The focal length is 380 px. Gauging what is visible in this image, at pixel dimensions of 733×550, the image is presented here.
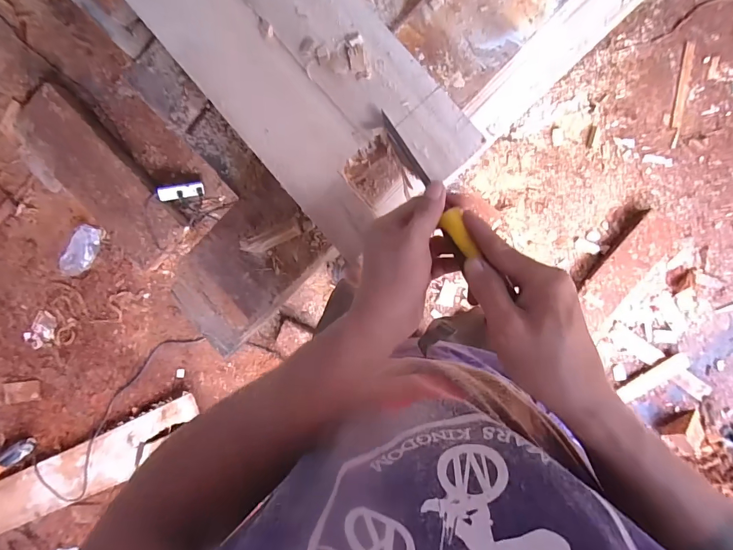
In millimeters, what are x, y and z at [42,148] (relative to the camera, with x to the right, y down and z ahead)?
(-1159, -451, 1359)

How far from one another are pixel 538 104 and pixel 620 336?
765mm

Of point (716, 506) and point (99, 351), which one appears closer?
point (716, 506)

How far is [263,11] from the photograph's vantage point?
37.6 centimetres

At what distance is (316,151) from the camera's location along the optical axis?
0.377 meters

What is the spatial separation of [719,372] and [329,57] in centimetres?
145.1

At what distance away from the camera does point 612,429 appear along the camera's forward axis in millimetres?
245

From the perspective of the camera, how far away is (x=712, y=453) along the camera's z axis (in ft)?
3.713

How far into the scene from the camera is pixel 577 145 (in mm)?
1181

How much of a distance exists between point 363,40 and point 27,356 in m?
1.767

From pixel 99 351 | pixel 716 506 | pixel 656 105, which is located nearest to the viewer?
pixel 716 506

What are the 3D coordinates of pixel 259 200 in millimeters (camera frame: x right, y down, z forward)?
(-129, -90, 461)

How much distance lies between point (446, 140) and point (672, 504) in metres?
0.316

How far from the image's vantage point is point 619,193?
1.179 m

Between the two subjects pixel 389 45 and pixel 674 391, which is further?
pixel 674 391

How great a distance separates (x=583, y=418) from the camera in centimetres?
24.6

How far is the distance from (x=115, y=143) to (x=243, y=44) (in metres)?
1.281

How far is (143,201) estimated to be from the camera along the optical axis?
1.292 metres

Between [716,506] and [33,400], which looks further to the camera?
[33,400]

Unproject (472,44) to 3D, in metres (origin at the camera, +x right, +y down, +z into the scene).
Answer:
(0.117, -0.255, 0.420)

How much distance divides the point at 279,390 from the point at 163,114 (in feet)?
1.393

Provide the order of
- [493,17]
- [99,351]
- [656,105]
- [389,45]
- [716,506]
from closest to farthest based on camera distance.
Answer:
1. [716,506]
2. [389,45]
3. [493,17]
4. [656,105]
5. [99,351]

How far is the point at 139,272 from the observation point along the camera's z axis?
1345mm
